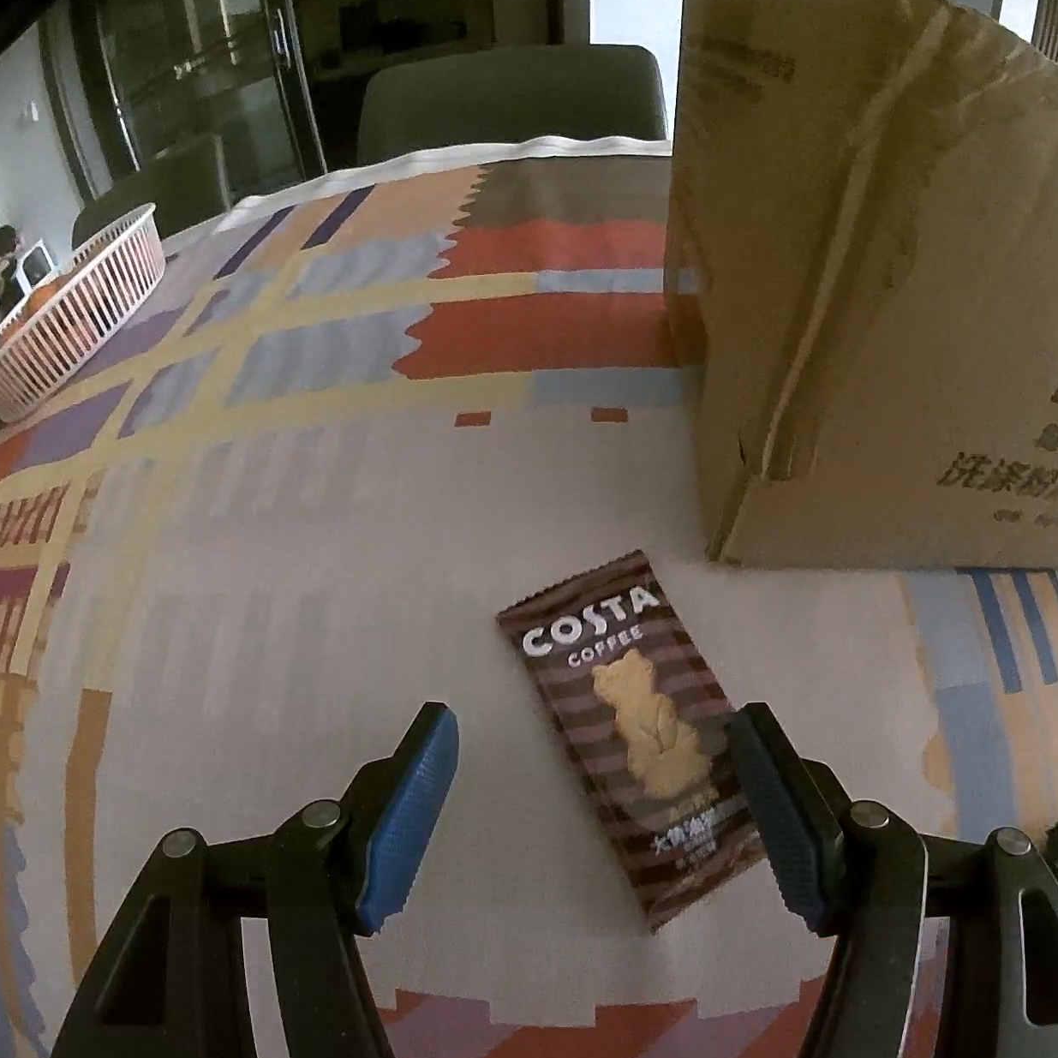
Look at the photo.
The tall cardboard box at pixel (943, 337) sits 73 mm from the camera.
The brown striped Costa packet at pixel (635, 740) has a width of 41 mm.
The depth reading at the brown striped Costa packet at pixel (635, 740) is 124 mm.
